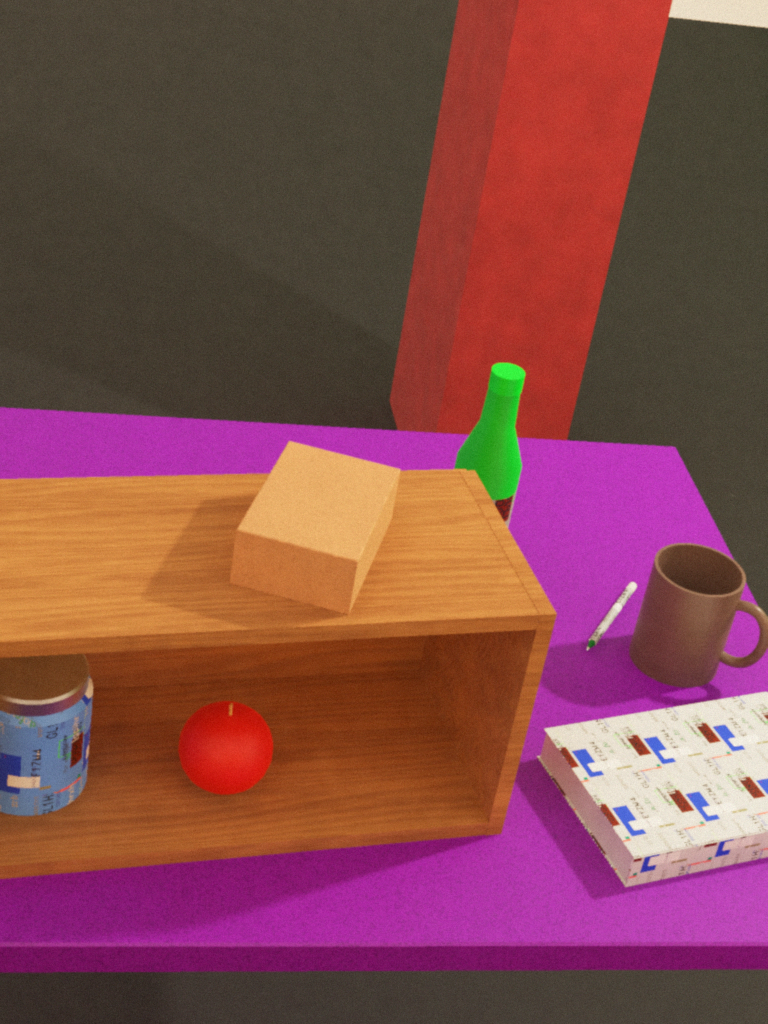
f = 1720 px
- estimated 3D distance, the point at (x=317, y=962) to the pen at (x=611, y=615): 0.51 metres
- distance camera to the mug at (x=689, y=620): 1.51 metres
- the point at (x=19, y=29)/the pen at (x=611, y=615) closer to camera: the pen at (x=611, y=615)
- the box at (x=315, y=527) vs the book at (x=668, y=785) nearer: the box
